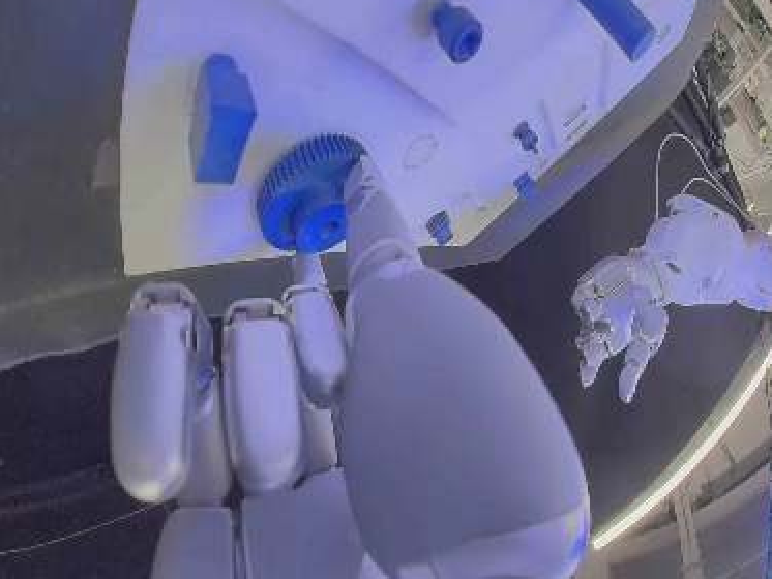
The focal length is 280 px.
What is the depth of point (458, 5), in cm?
7.2
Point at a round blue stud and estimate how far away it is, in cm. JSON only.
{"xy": [458, 34], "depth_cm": 6.6}
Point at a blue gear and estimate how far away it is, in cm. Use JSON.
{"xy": [301, 203], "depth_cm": 11.9}
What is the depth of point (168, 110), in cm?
6.4
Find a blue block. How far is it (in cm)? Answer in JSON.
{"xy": [224, 112], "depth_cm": 5.3}
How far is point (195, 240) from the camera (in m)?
0.12
